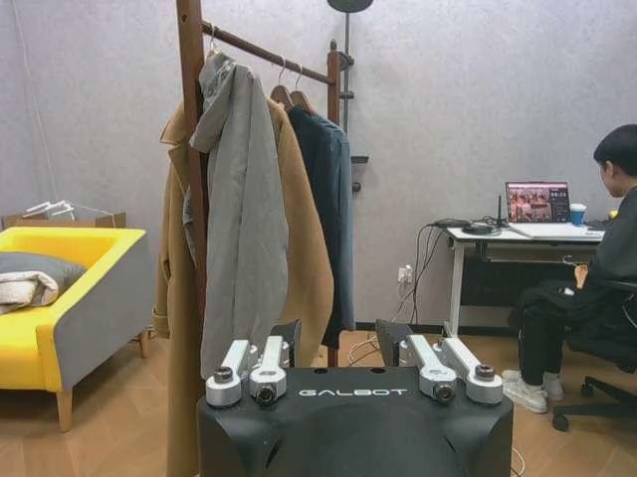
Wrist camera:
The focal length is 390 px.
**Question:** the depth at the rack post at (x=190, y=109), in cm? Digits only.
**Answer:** 87

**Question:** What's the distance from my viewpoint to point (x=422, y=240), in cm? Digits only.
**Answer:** 245

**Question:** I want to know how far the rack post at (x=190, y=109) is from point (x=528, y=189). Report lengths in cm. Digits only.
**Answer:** 189

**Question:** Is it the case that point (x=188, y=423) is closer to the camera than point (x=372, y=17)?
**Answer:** yes

